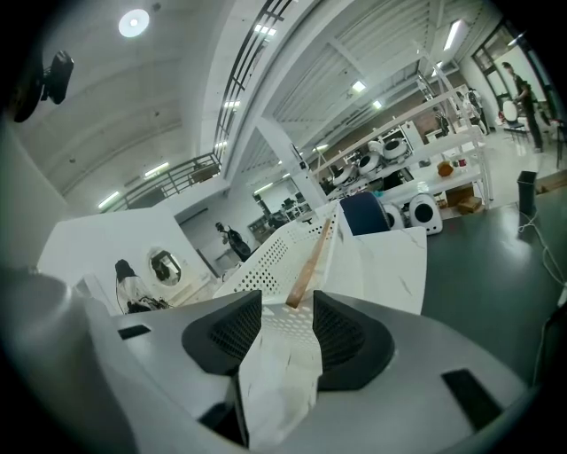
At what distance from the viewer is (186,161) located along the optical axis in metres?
3.276

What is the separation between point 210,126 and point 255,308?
4960 mm

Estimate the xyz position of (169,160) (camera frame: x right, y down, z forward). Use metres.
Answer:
(-3.595, -2.088, 3.231)

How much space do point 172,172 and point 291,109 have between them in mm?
3636

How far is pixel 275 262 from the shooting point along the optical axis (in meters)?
0.423

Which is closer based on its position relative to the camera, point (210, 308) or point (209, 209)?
point (210, 308)

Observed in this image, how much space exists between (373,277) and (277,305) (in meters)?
0.314

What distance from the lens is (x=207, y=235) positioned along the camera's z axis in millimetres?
4061

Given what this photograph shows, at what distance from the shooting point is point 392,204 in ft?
4.070

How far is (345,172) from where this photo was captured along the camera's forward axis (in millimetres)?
1640

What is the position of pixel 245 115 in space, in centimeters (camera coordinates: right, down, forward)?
(-65.8, -193.0, 191.3)

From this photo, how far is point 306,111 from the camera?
8.286 feet

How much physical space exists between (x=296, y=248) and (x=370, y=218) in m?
0.554

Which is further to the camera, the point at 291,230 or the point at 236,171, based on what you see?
the point at 236,171

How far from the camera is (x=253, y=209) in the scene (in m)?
5.039

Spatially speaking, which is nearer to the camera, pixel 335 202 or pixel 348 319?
pixel 348 319

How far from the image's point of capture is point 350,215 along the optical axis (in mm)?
849
